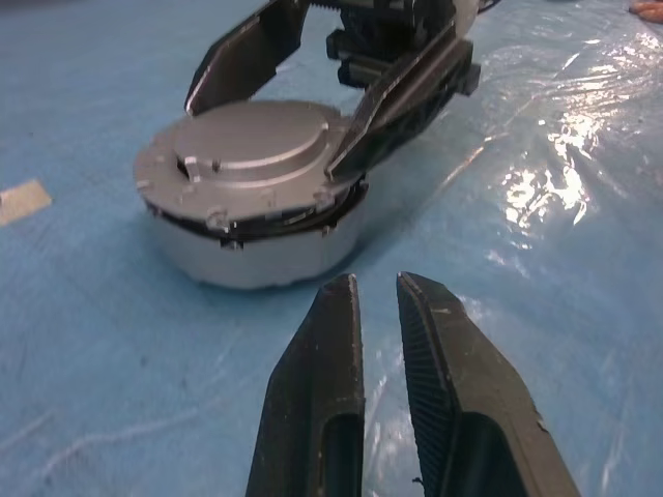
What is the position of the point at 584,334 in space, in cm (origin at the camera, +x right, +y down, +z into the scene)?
(10.8, 3.6, 17.4)

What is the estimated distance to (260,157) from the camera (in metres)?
0.139

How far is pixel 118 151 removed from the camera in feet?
0.776

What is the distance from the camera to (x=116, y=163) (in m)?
0.228

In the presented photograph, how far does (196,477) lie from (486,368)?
0.336ft

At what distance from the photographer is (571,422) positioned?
0.483 ft

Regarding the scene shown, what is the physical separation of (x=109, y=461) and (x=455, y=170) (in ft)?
0.743

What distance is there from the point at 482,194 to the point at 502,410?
19.8cm

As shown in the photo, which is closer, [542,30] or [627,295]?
[627,295]

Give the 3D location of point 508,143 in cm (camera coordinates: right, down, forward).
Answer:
(12.2, -7.6, 28.3)

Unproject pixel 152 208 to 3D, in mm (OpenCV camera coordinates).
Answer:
(-63, -15, 142)

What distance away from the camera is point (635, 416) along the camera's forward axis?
14.9cm

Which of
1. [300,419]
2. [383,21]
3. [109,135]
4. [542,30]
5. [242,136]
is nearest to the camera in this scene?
[300,419]

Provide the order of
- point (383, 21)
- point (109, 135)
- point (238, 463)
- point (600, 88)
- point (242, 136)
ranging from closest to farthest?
1. point (238, 463)
2. point (242, 136)
3. point (383, 21)
4. point (109, 135)
5. point (600, 88)

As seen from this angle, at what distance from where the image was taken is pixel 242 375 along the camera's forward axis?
149 mm

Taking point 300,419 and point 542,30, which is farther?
point 542,30

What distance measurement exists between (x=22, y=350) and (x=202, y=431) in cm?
7.6

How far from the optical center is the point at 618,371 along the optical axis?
0.163 m

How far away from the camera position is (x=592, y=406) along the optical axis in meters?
0.152

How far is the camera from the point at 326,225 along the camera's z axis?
0.148 meters

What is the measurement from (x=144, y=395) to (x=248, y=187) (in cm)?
8.0

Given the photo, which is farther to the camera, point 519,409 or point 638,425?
point 638,425

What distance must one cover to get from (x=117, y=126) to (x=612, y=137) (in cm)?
34.7
